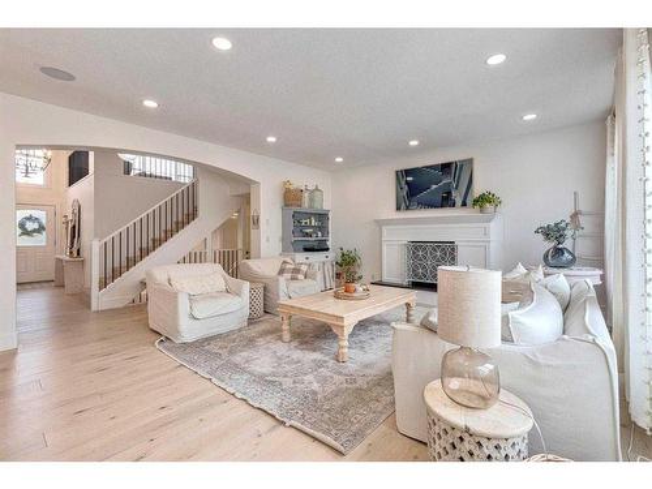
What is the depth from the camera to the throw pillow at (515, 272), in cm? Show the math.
Edges: (503, 279), (522, 263)
Physical size across the line of sight ≈ 20.9 cm
Apparent size = √((522 − 503)² + (279 − 263)²) = 25 px
Focal length ≈ 300 px
Distance from the camera = focal length × physical size ÷ apparent size = 300 × 20.9 ÷ 25 = 250.8 cm
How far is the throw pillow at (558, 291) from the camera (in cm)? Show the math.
Edges: (544, 276), (567, 306)
Physical size across the line of sight ≈ 28.5 cm
Apparent size = √((567 − 544)² + (306 − 276)²) = 38 px
Distance from the camera = focal length × physical size ÷ apparent size = 300 × 28.5 ÷ 38 = 225.0 cm
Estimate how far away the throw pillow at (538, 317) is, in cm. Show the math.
Edges: (534, 283), (534, 344)
Physical size across the line of sight ≈ 32.2 cm
Apparent size = 344 − 283 = 61 px
Distance from the camera = focal length × physical size ÷ apparent size = 300 × 32.2 ÷ 61 = 158.4 cm
